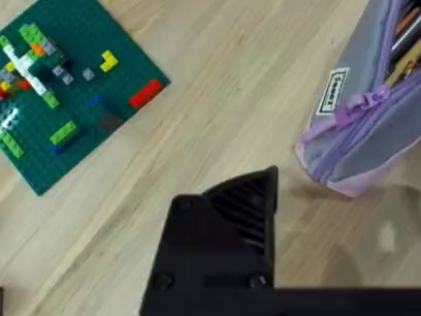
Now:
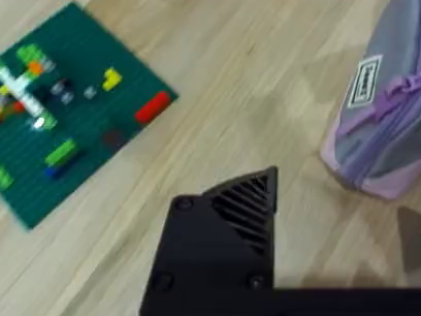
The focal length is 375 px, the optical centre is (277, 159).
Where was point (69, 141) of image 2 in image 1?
[70, 123]
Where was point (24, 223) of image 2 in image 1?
[35, 189]
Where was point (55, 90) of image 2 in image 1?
[56, 71]
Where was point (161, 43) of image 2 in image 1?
[156, 25]
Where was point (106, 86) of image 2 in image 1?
[104, 68]
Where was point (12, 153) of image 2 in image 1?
[22, 126]
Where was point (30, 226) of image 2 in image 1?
[40, 192]
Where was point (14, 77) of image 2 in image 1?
[19, 56]
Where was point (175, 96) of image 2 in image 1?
[167, 82]
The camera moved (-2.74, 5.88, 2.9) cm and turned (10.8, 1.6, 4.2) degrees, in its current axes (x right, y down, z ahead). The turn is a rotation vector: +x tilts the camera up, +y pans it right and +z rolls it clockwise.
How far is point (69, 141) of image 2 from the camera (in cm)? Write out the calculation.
In image 1: (70, 123)
Lens distortion: small
Without the rotation = (70, 123) rotated by (-10.8, -1.6, -4.2) degrees = (56, 210)
Parallax in y = 210 - 141 = 69 px
Pixels from centre = 210 - 159 = 51 px
Depth = (focal length * move down - pixels from centre * move ahead) / parallax = (375 * 5.88 - 51 * 2.9) / 69 = (2205 - 147.9) / 69 = 2057.1 / 69 = 29.8 cm
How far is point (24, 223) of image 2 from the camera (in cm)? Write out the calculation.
In image 1: (35, 189)
Lens distortion: small
Without the rotation = (35, 189) rotated by (-10.8, -1.6, -4.2) degrees = (16, 283)
Parallax in y = 283 - 223 = 60 px
Pixels from centre = 283 - 159 = 124 px
Depth = (focal length * move down - pixels from centre * move ahead) / parallax = (375 * 5.88 - 124 * 2.9) / 60 = (2205 - 359.6) / 60 = 1845.4 / 60 = 30.8 cm
